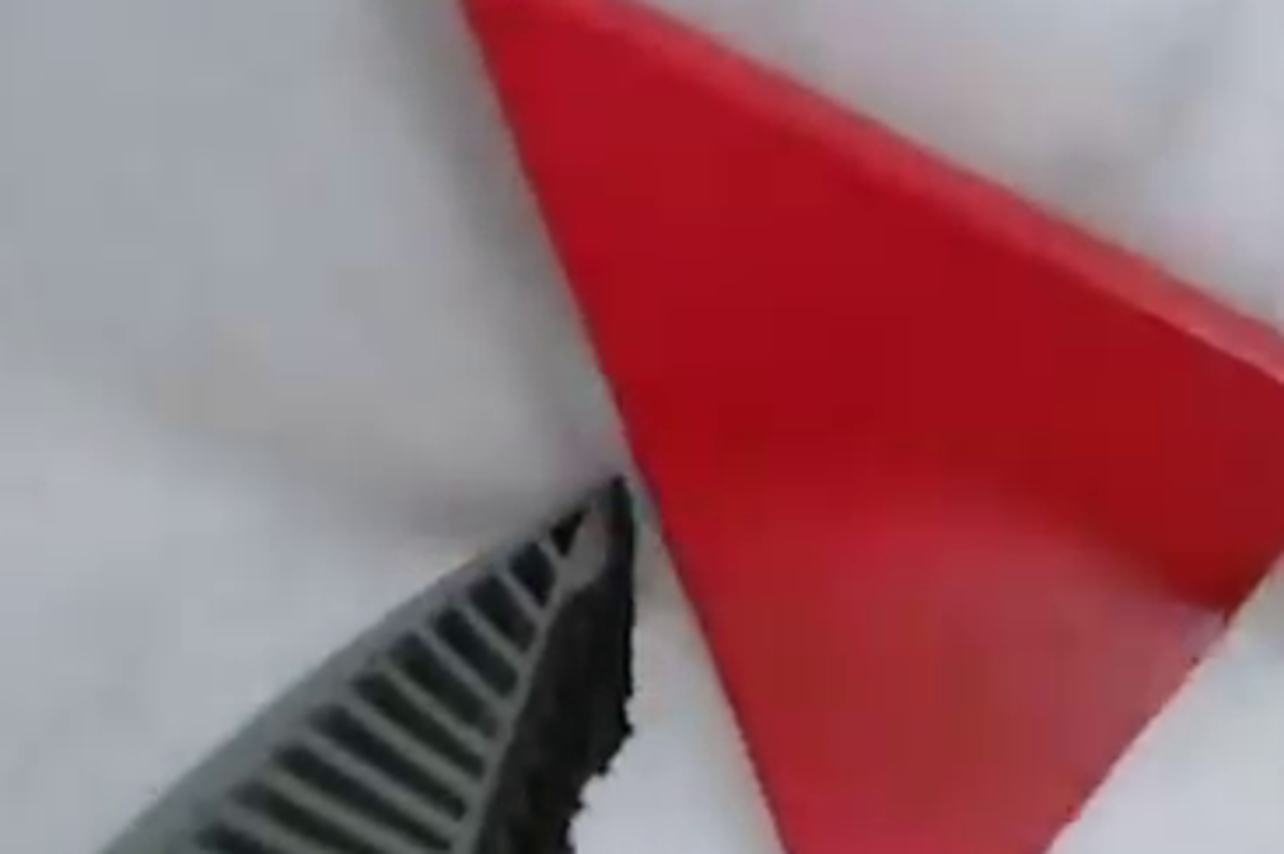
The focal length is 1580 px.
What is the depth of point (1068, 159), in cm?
10.5
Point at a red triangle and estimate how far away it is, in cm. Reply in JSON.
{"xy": [970, 463], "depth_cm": 11.2}
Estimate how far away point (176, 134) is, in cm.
10.6
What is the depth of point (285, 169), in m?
0.107
